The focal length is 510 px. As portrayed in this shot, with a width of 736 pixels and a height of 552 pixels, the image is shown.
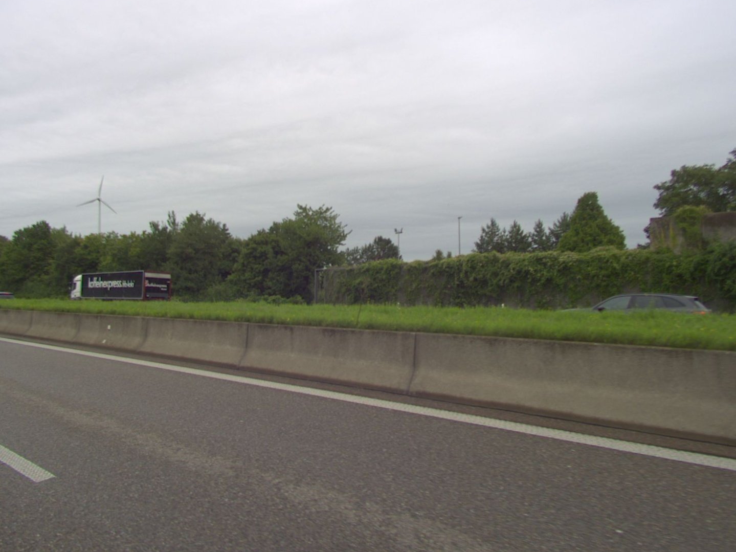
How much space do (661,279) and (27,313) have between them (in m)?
31.7

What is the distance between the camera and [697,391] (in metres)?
5.19

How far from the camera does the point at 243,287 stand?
55329 millimetres

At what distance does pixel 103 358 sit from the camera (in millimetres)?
10466

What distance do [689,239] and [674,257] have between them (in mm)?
1432

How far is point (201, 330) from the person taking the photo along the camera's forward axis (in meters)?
9.89

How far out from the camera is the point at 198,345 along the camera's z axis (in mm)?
9854

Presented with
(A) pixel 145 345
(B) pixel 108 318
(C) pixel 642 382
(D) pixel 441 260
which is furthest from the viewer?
(D) pixel 441 260

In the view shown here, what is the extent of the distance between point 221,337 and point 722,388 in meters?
7.43

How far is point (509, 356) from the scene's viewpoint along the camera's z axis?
625cm

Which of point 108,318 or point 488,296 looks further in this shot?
point 488,296

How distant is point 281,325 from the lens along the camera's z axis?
8.57 meters

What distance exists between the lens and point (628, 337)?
574 cm

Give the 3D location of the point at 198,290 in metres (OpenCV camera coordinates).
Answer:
(-21.38, 1.83, 62.62)

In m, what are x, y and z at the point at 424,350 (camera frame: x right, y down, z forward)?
(0.74, 0.97, 6.92)

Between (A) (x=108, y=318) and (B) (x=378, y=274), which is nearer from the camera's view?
(A) (x=108, y=318)

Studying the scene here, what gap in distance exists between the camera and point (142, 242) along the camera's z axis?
72465 mm

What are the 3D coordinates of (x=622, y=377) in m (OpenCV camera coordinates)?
(2.61, 1.02, 5.55)

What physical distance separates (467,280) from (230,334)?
29.8 meters

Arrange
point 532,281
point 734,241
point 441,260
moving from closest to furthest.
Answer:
point 734,241, point 532,281, point 441,260

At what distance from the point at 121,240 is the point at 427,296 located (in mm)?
53906

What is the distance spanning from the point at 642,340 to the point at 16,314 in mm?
17937
